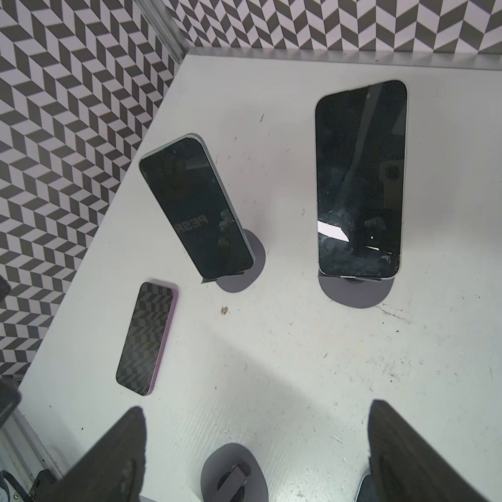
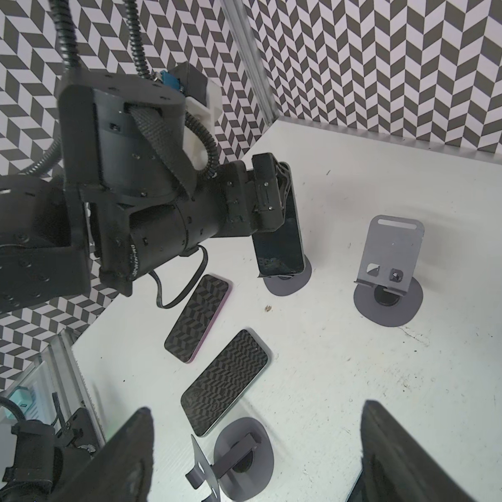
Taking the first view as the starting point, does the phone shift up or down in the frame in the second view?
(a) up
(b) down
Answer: (b)
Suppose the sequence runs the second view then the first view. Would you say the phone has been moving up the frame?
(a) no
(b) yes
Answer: (b)
